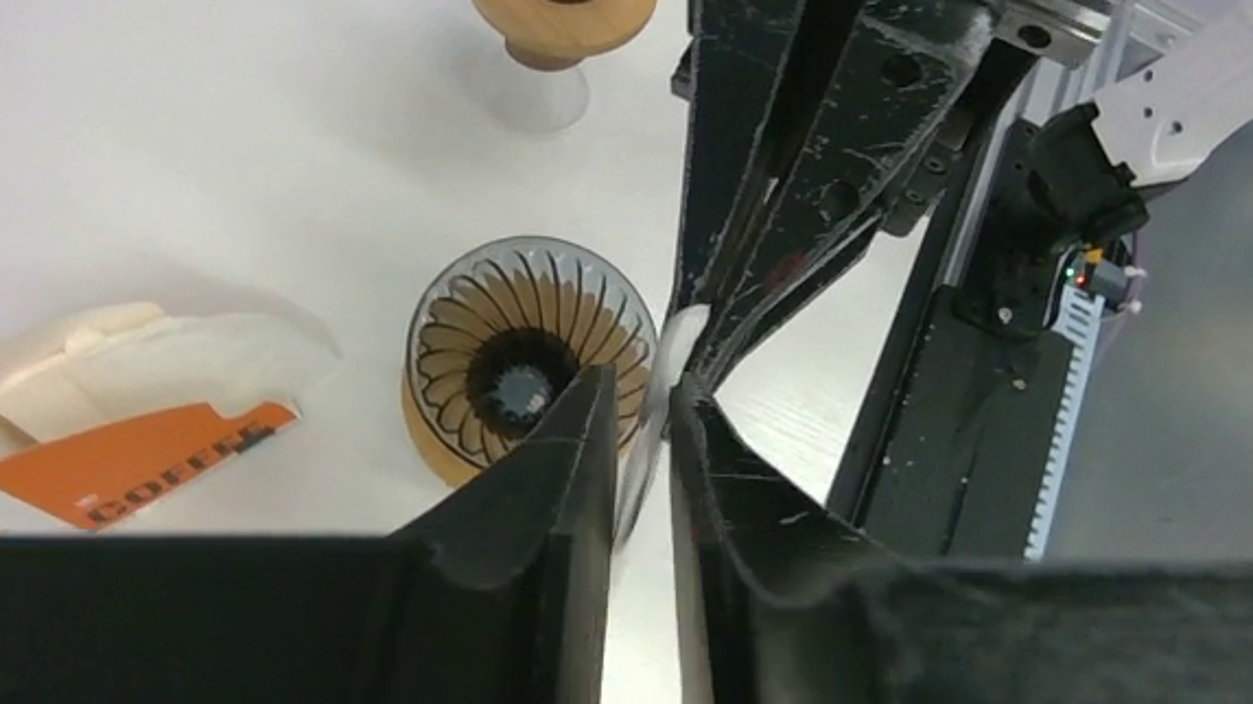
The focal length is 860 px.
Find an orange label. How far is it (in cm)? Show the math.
Location: (108, 471)
Edges: (23, 500), (293, 420)
Size in pixels = sqrt((293 - 23)^2 + (500 - 420)^2) = 282 px
Actual size: about 14.4 cm
Depth = focal length * actual size / size in pixels = 860 * 14.4 / 282 = 43.9 cm
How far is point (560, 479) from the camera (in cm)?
9.5
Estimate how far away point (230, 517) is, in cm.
50.3
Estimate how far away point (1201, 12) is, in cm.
80.4
